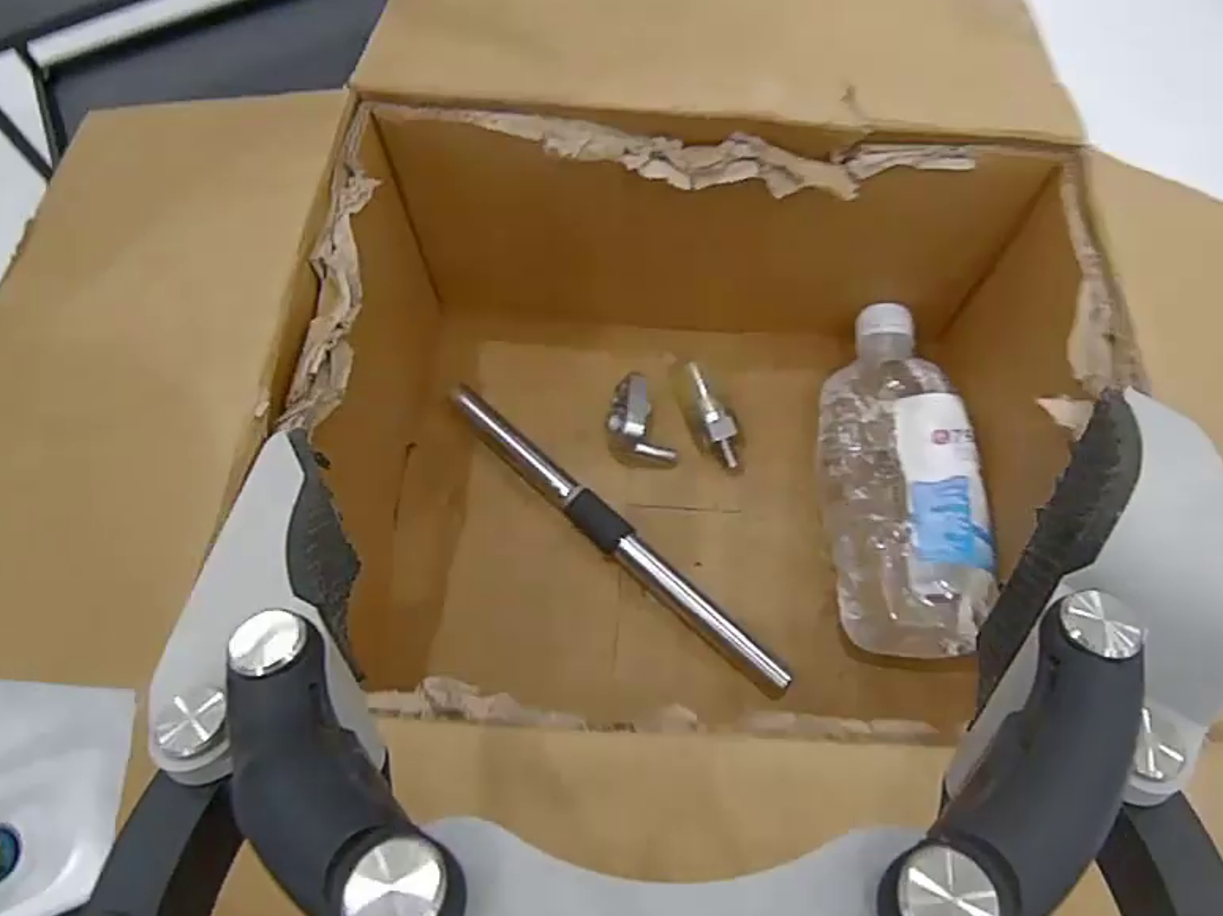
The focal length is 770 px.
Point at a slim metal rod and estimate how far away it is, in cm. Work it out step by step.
Location: (618, 533)
Edges: (457, 393), (784, 690)
Size in pixels = sqrt((784 - 457)^2 + (690 - 393)^2) = 442 px
True size ≈ 22.1 cm
Distance = focal length * true size / size in pixels = 770 * 22.1 / 442 = 38.5 cm
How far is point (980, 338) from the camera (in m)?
0.374
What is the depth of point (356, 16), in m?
1.321
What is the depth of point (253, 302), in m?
0.263
